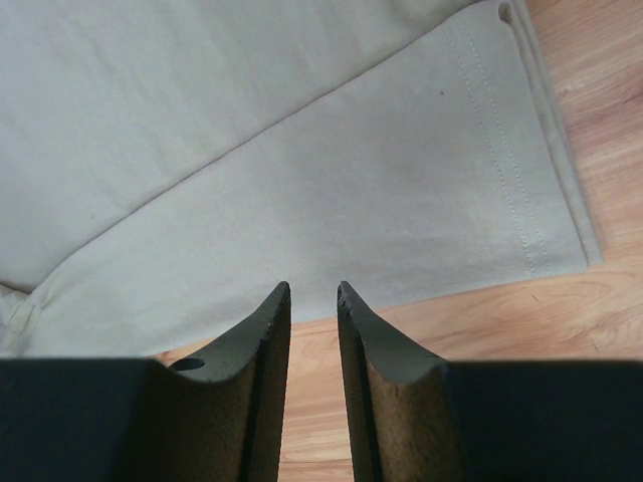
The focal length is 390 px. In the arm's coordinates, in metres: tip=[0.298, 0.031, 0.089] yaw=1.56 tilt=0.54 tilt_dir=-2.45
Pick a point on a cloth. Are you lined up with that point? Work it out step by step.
Cloth: pixel (206, 153)
Spot straight below the gripper: (364, 220)
Gap right in the image ~ -0.095 m
Gap up in the image ~ 0.029 m
Image right, in the arm's axes = (cos(yaw), sin(yaw)) = (cos(1.56), sin(1.56)) = (0.011, 1.000)
Image up, in the arm's axes = (-sin(yaw), cos(yaw)) = (-1.000, 0.011)
Move = gap right * image right + gap up * image up = -0.095 * (0.011, 1.000) + 0.029 * (-1.000, 0.011) = (-0.030, -0.095) m
Goal = tip + move = (0.298, 0.031) + (-0.030, -0.095) = (0.268, -0.064) m
Distance to move = sqrt((-0.030)**2 + (-0.095)**2) = 0.100 m
Lined up (within 0.02 m)? 0.100 >= 0.02, so no
